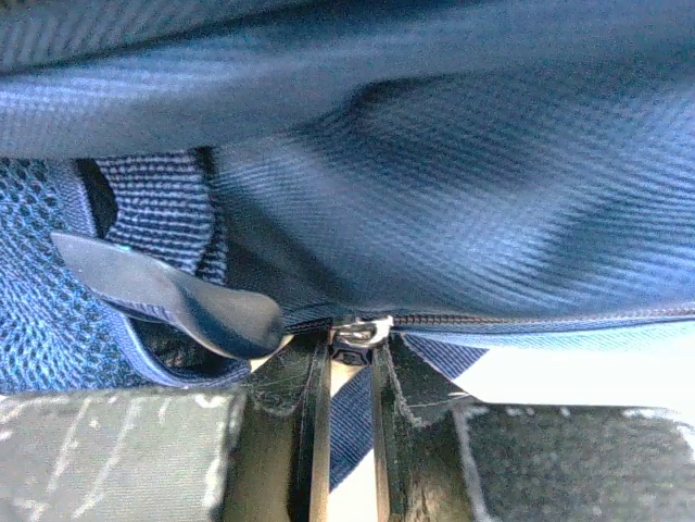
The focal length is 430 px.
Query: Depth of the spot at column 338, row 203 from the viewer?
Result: ~8 centimetres
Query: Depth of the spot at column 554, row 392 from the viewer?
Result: ~17 centimetres
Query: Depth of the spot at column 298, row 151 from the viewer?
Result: ~7 centimetres
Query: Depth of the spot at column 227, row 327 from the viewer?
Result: ~8 centimetres
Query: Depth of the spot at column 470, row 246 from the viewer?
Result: ~8 centimetres
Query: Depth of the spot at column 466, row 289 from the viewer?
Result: ~8 centimetres
